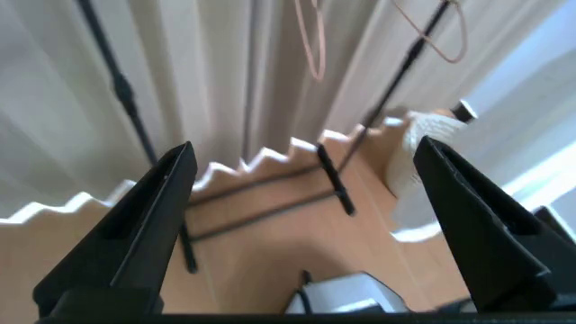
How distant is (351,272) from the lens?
4.227 ft

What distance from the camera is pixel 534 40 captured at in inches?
53.89

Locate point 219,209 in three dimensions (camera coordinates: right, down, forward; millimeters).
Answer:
(-305, 209, 1348)

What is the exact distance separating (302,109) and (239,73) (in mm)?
508

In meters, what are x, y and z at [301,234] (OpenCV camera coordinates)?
(0.070, 0.323, 1.345)

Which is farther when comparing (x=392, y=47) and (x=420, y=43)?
(x=392, y=47)

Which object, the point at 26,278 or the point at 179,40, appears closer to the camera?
the point at 179,40

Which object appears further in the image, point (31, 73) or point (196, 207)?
point (196, 207)

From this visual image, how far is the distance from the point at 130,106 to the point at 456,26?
1173 mm

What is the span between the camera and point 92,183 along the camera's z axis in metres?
1.150

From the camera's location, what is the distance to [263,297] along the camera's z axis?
1.189 m

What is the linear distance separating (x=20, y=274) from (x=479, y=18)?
6.662 feet

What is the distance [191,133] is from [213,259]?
547 mm

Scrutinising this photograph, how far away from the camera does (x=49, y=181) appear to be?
3.496 ft

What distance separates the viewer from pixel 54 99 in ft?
2.486

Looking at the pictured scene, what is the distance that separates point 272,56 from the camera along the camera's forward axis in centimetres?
93.8

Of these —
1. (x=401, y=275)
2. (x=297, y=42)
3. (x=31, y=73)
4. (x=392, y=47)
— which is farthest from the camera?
(x=401, y=275)

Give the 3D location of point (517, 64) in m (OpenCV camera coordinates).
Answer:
(1.165, -0.502, 1.461)

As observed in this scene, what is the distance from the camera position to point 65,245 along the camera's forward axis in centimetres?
119.1

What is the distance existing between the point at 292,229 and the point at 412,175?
1.935 feet

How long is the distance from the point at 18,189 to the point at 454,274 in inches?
71.37

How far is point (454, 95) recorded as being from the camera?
1.736 m

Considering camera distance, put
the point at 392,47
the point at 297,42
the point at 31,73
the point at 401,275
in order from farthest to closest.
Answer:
the point at 401,275
the point at 392,47
the point at 297,42
the point at 31,73
